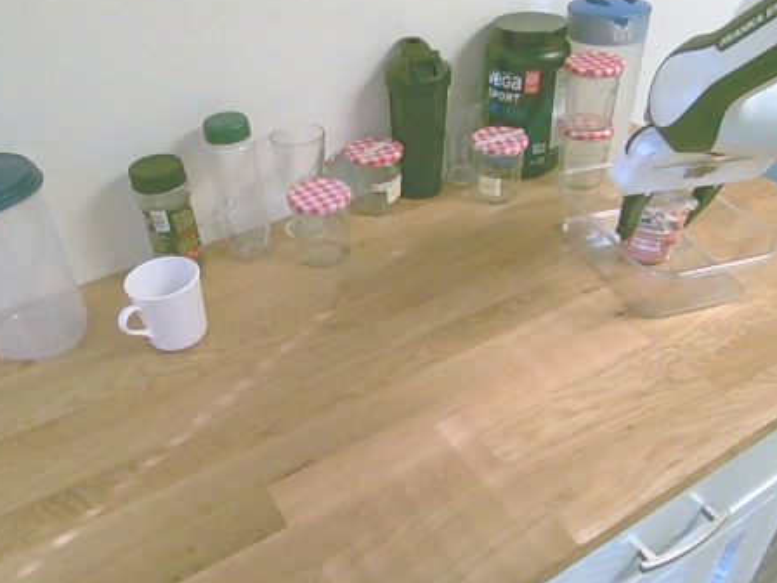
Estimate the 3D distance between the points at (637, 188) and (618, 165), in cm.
3.6
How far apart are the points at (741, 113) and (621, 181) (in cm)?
19.8
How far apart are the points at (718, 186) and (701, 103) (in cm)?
29.6
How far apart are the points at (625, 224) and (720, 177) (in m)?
0.118
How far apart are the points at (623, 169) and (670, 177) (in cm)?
6.2
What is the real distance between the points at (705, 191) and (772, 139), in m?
0.246
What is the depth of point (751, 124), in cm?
57.8
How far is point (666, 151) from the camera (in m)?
0.735
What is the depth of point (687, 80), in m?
0.576
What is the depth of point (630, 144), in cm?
73.5
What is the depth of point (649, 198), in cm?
80.8
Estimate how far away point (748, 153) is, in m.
0.610
